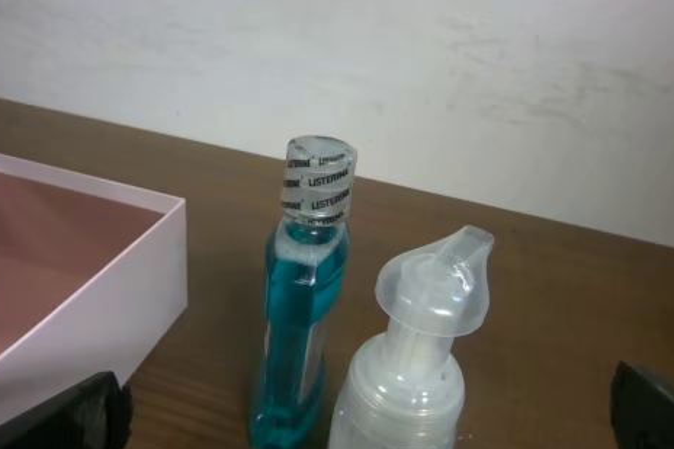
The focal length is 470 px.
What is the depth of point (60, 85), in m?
0.645
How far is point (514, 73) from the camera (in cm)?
53.3
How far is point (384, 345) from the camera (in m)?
0.165
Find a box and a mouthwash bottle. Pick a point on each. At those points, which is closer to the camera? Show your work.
Box: at (73, 236), depth: about 34.9 cm
Mouthwash bottle: at (310, 240), depth: about 21.0 cm
Depths: 21.0 < 34.9
Closer to the camera: mouthwash bottle
